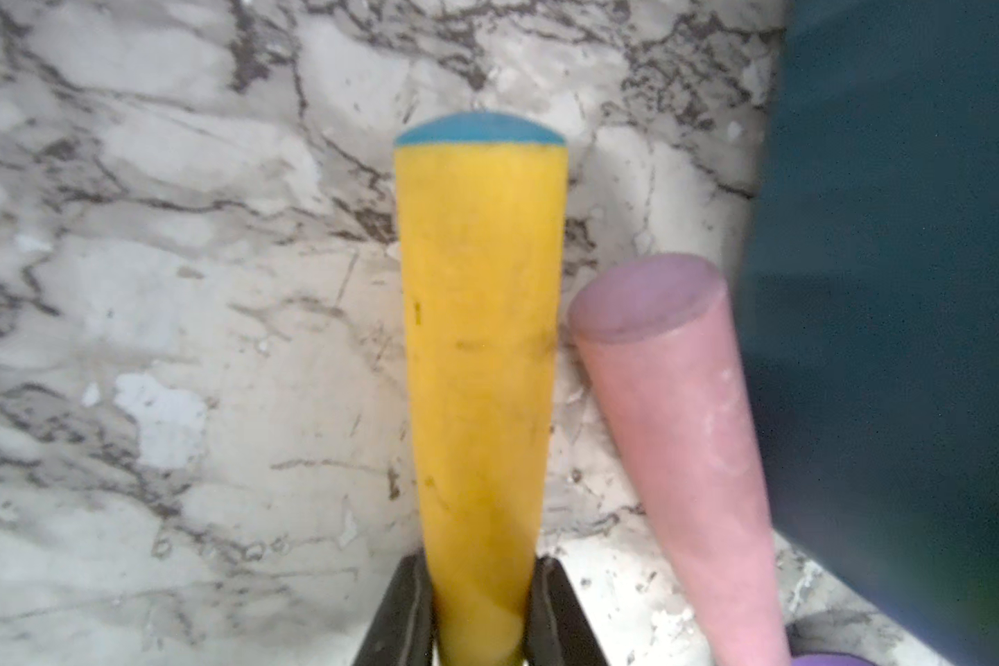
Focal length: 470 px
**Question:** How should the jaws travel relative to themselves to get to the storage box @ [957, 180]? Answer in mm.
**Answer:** right by 69 mm, up by 74 mm and forward by 5 mm

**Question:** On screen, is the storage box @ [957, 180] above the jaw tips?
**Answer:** yes

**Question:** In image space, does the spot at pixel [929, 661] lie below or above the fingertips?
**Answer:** below

